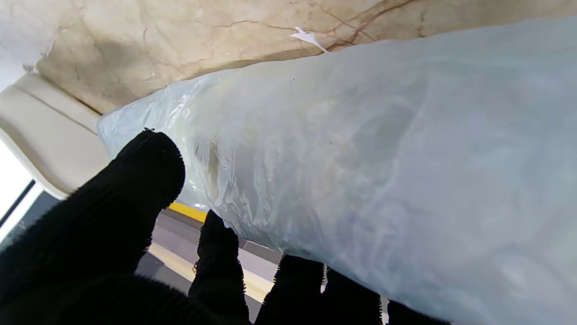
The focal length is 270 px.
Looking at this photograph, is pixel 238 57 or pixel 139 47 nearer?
pixel 238 57

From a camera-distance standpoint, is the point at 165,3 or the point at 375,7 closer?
the point at 375,7

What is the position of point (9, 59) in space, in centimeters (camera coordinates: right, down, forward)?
(-38.6, -14.2, 36.8)

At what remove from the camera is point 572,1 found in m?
0.08

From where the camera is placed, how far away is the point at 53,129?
0.37 m

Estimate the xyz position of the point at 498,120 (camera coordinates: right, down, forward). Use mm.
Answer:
(62, -12, 79)

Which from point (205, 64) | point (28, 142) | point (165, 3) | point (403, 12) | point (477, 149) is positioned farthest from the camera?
point (28, 142)

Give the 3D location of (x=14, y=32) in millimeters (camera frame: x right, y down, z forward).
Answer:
(-291, -138, 283)

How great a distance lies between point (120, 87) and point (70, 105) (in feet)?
0.52

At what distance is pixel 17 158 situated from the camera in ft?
1.11

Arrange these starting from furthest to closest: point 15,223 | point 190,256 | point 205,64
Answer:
point 15,223 > point 190,256 > point 205,64

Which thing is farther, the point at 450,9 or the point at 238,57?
the point at 238,57

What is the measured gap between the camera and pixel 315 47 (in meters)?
0.14

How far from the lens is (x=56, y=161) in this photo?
0.36 metres

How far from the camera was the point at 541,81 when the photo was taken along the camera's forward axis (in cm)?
7.6

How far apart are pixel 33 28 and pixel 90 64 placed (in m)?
0.05

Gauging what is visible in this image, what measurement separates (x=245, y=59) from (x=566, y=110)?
0.490ft

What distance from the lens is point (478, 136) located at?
0.08m

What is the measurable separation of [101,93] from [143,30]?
194mm

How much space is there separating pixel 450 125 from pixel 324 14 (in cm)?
7.4

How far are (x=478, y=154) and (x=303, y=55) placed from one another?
10.0 centimetres

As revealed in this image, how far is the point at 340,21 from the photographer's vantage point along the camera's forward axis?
121 mm

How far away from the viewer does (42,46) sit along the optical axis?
0.928 ft
